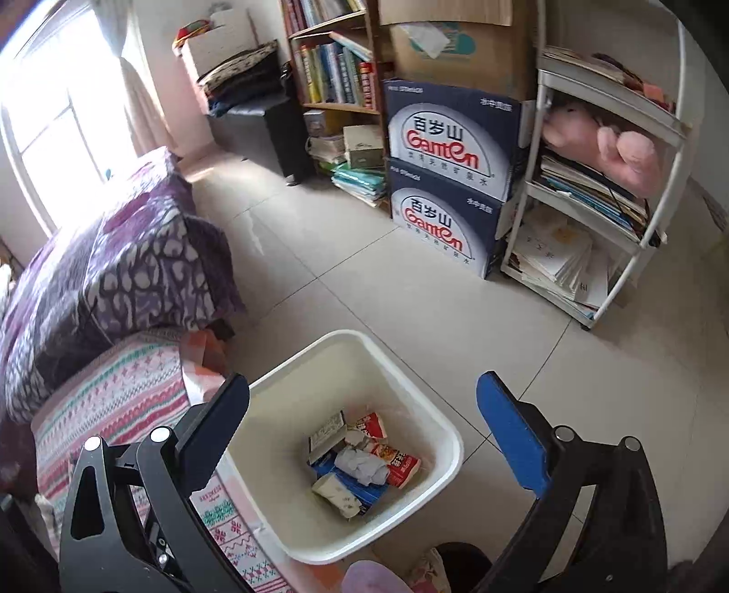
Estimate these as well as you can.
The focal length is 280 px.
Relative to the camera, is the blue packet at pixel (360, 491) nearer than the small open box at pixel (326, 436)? yes
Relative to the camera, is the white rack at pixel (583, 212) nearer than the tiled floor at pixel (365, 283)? yes
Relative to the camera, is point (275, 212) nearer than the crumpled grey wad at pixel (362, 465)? no
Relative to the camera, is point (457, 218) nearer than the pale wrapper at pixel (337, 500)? no
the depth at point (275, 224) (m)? 0.976
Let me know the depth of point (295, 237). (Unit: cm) 90.9
